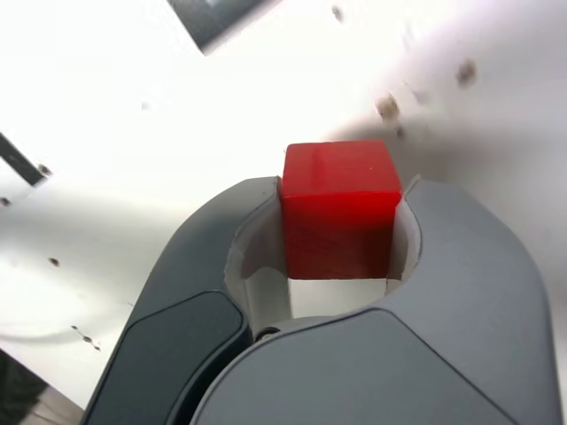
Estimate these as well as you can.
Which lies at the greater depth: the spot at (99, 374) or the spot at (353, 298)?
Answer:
The spot at (99, 374)
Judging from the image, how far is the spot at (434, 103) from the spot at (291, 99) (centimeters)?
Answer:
7.7 centimeters
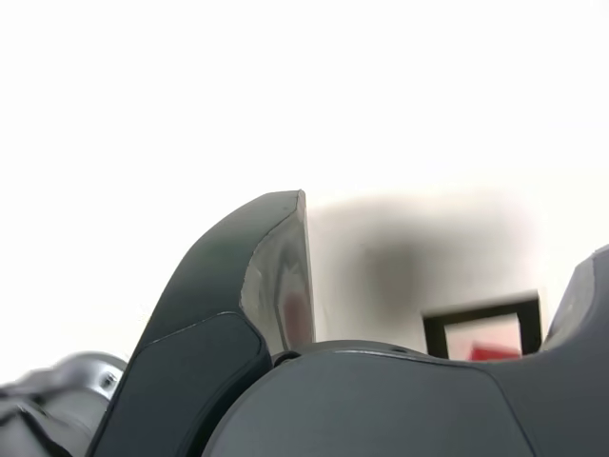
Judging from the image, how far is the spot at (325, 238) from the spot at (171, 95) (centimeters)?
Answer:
16.5 centimeters
